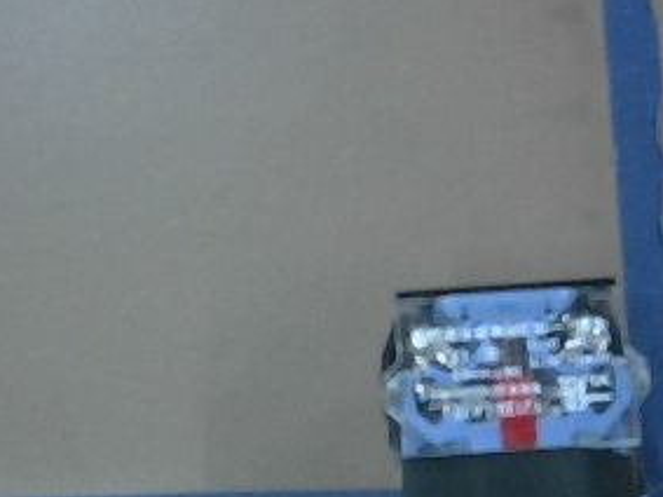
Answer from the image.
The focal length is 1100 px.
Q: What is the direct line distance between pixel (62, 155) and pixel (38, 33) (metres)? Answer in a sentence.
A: The 3D distance between pixel (62, 155) and pixel (38, 33) comes to 0.026 metres.
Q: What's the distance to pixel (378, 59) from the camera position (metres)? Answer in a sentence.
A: Pixel (378, 59) has a depth from the camera of 0.205 metres.
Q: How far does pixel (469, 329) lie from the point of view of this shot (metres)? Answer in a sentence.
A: The depth of pixel (469, 329) is 0.157 metres.
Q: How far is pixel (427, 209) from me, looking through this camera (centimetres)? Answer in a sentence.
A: In this image, the depth of pixel (427, 209) is roughly 19.4 centimetres.
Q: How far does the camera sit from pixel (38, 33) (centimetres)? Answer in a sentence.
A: The z-distance from the camera to pixel (38, 33) is 21.2 centimetres.
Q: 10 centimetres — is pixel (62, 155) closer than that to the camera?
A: No
